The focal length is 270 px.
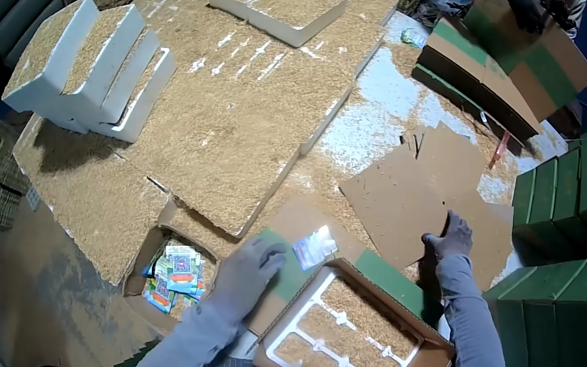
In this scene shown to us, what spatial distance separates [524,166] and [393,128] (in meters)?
0.50

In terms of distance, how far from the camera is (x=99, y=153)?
559 millimetres

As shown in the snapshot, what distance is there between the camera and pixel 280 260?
0.41 m

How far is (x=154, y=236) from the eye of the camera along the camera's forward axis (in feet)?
1.53

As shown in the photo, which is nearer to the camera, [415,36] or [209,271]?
[209,271]

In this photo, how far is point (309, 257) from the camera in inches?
20.64

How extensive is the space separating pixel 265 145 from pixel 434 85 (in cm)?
54.9

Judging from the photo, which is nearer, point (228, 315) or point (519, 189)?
point (228, 315)

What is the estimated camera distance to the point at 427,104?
702mm

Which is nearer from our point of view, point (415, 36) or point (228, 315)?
point (228, 315)

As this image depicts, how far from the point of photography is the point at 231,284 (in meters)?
0.35

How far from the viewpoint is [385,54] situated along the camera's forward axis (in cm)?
74.9

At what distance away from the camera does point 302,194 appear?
0.61 m

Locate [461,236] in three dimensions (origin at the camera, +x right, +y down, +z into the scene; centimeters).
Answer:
(33.8, 10.3, 46.5)

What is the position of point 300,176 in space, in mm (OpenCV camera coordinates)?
(16, -17, 628)

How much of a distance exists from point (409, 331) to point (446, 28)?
831 mm

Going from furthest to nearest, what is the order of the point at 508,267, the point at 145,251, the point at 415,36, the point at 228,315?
the point at 415,36
the point at 508,267
the point at 145,251
the point at 228,315

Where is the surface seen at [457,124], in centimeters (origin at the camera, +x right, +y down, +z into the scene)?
(48.1, -18.2, 68.7)

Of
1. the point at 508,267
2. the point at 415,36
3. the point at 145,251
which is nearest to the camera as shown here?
the point at 145,251

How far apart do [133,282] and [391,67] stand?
2.851 ft

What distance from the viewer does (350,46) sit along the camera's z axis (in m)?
0.67

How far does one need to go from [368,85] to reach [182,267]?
0.66 meters

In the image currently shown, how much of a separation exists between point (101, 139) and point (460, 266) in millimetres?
868
